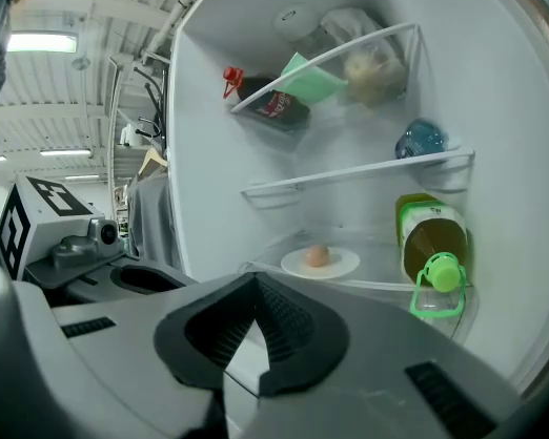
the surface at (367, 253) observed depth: 0.46m
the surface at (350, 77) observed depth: 0.25m
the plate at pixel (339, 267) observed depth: 0.30m
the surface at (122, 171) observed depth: 1.01m
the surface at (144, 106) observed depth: 0.81m
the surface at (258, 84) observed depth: 0.27m
